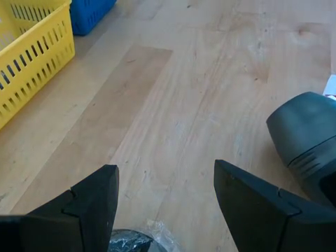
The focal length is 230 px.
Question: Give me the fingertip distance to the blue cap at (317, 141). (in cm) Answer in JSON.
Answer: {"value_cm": 7.6}

